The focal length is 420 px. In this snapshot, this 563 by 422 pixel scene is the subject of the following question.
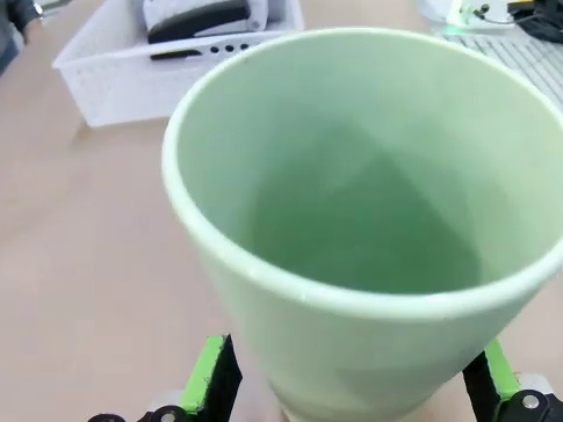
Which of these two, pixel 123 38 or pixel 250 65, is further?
pixel 123 38

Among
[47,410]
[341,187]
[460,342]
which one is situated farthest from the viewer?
[47,410]

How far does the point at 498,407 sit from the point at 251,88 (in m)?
0.103

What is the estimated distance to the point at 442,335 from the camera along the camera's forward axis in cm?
5.8

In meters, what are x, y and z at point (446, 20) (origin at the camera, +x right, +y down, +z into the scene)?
(0.335, -0.405, 0.769)

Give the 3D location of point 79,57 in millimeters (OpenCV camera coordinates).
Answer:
(-191, -143, 346)

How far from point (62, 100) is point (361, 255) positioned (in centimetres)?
40.9

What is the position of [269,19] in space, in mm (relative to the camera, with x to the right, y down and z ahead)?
(-18, -230, 468)

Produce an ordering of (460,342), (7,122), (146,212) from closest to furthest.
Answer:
(460,342), (146,212), (7,122)

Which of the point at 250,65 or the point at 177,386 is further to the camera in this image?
the point at 177,386

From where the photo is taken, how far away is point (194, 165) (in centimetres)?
8.6

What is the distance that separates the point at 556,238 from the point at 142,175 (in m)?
0.294

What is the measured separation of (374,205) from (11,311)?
249 mm

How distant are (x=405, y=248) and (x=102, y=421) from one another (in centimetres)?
10.6

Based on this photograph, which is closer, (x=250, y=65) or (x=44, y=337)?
(x=250, y=65)

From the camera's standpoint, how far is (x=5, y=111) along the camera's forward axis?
0.421 metres

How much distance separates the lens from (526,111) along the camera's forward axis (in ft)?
0.282

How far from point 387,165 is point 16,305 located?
0.837 ft

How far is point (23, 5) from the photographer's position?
588 millimetres

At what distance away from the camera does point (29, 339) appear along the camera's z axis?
22.4 cm

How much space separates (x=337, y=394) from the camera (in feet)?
0.283

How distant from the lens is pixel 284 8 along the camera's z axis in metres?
0.452

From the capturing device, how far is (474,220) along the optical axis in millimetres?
108
